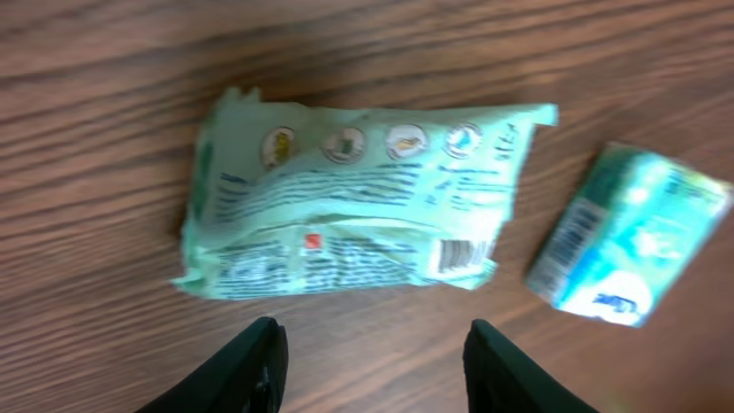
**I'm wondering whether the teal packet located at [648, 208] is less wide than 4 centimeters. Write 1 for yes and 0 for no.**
0

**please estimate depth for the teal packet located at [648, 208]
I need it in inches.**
5.8 inches.

